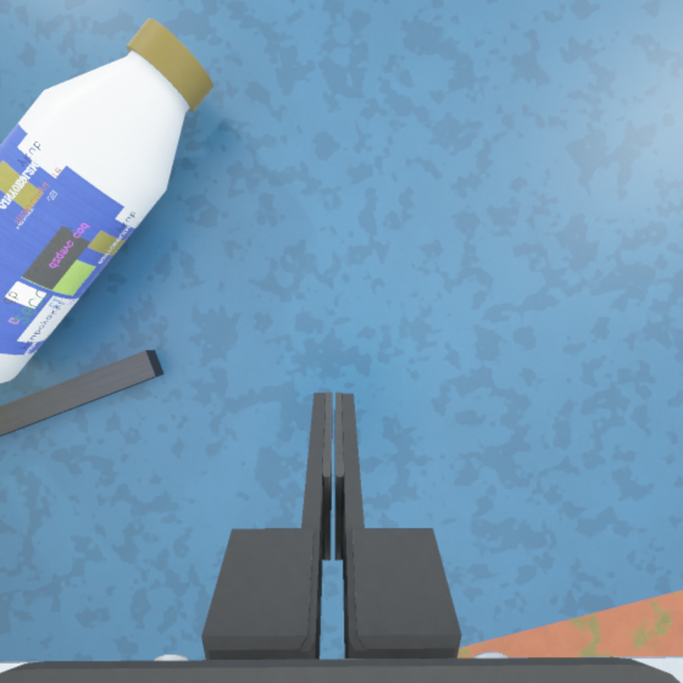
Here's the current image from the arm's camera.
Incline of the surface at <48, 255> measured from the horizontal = 50°
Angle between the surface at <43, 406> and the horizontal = 0°
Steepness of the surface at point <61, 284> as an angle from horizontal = 75°
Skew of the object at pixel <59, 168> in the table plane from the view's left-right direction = 50°
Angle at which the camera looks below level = 89°
